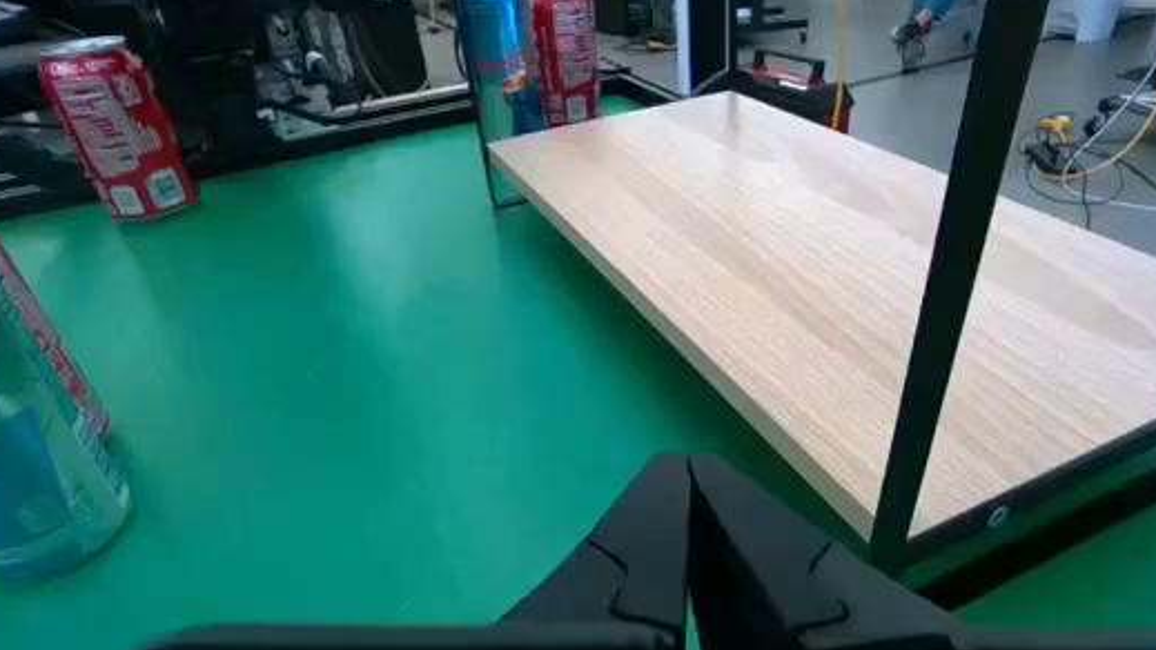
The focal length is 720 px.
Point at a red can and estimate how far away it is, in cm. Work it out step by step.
Pixel: (99, 85)
Edge pixels: (76, 148), (161, 105)
Span in the image = √((161 - 76)² + (148 - 105)²) = 95 px
True span ≈ 6.6 cm
Depth = focal length · true span / span in the image = 720 · 6.6 / 95 = 50.0 cm
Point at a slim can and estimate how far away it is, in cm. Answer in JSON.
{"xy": [10, 475], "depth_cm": 24.3}
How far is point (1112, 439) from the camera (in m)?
0.217
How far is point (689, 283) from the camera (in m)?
0.311
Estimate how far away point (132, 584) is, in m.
0.266
